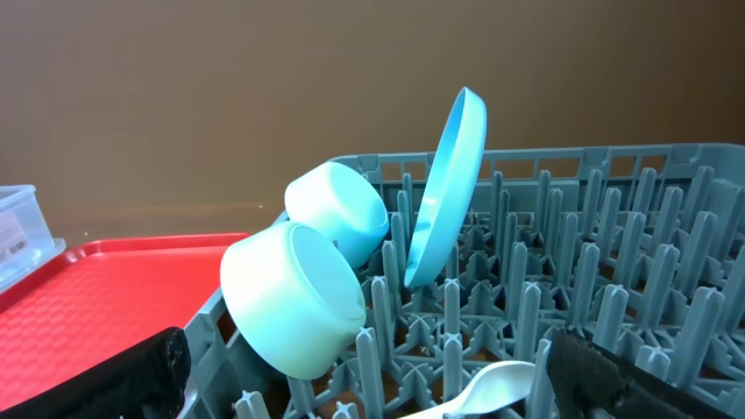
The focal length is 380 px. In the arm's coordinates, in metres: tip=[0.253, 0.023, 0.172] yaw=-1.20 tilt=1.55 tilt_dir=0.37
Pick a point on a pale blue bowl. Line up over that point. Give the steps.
Pale blue bowl: at (454, 174)
Going straight down, the gripper lands: below the image
Offset right in the image ≈ 0.058 m
Offset up in the image ≈ 0.182 m
Image right, in the arm's axes = (cos(yaw), sin(yaw)) = (cos(-1.20), sin(-1.20)) = (0.362, -0.932)
Image up, in the arm's axes = (-sin(yaw), cos(yaw)) = (0.932, 0.362)
Move = offset right × image right + offset up × image up = 0.058 × (0.362, -0.932) + 0.182 × (0.932, 0.362) = (0.191, 0.012) m
New position = tip + move = (0.253, 0.023) + (0.191, 0.012) = (0.444, 0.035) m
Distance to move = √(0.191² + 0.012²) = 0.191 m
Lined up already (within 0.02 m)? 0.191 ≥ 0.02, so no
